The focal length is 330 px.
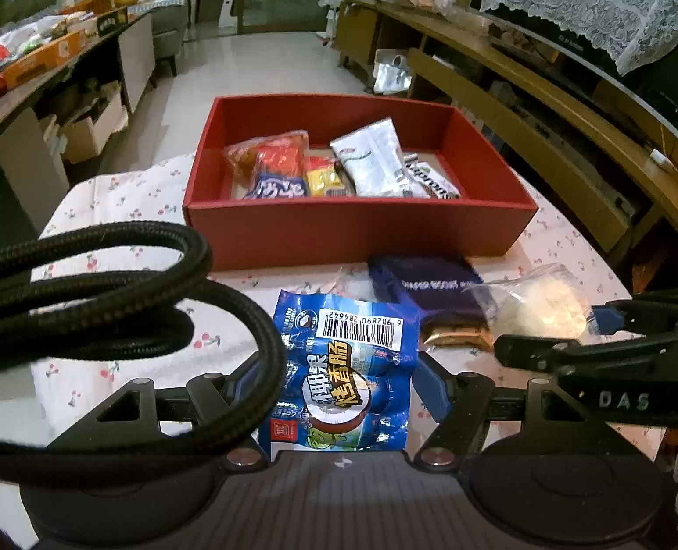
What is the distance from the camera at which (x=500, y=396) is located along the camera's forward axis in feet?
0.285

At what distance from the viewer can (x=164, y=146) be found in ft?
2.738

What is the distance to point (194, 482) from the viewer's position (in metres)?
0.048

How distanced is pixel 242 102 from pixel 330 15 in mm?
2093

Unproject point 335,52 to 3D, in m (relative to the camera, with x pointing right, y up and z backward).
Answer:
(-0.026, 1.305, -1.598)

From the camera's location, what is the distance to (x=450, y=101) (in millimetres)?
771

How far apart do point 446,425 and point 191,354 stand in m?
0.182

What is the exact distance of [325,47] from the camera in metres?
1.665

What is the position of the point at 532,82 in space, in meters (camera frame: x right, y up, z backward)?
(0.324, 0.330, -0.412)

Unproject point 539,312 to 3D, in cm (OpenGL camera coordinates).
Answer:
(10.6, -1.9, -14.9)

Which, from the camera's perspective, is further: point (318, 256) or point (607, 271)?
point (607, 271)

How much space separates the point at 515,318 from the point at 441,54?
79.3cm

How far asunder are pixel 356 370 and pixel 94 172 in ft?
2.403

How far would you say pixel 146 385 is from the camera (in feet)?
0.274

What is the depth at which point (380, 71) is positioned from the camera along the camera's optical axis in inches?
35.79

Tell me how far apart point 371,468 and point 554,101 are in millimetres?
550

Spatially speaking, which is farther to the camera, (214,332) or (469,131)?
(469,131)

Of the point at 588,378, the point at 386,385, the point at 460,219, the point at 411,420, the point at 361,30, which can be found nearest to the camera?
the point at 588,378

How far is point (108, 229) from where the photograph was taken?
0.234ft

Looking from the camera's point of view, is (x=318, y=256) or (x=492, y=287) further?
(x=318, y=256)

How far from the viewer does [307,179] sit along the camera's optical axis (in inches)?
11.27

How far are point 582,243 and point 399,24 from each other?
3.494ft

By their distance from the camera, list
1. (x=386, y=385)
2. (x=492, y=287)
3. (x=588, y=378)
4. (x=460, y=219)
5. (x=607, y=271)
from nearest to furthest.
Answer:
(x=588, y=378)
(x=386, y=385)
(x=492, y=287)
(x=460, y=219)
(x=607, y=271)
